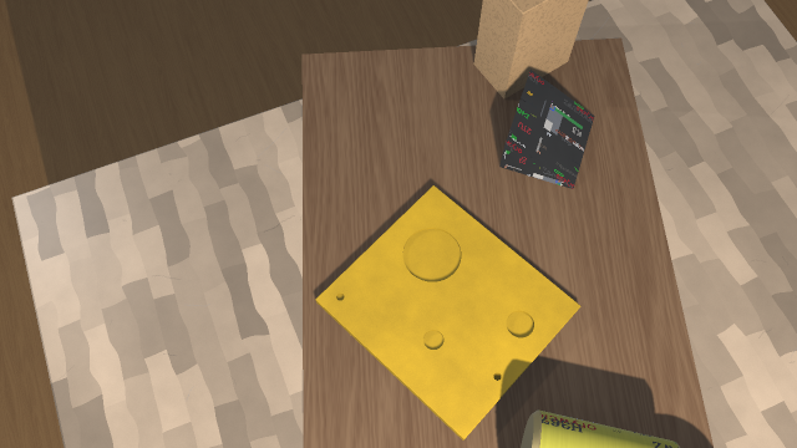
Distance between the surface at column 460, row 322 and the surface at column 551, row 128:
8in
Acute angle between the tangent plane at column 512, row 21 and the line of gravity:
0 deg
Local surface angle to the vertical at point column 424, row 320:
90 deg
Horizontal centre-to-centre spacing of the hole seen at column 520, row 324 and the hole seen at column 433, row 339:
3in
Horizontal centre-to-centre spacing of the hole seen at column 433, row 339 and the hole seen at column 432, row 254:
3in
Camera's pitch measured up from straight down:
24 deg
